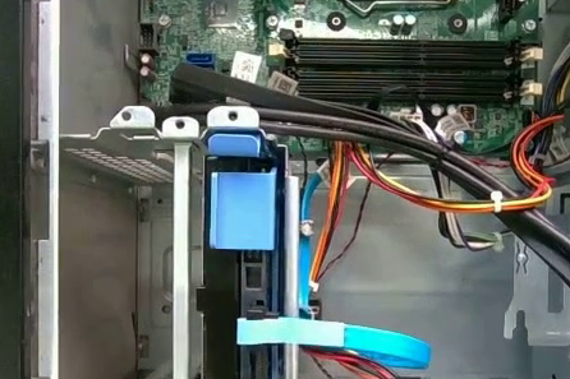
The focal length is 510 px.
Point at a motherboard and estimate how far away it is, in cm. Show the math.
Pixel: (401, 28)
Endpoints: (141, 48), (534, 48)
Span in pixels = 534 - 141 = 393 px
Real span ≈ 23.3 cm
Depth = focal length × real span / span in pixels = 510 × 23.3 / 393 = 30.2 cm
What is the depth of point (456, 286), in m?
0.329
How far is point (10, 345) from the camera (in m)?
0.156
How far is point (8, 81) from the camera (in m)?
0.153
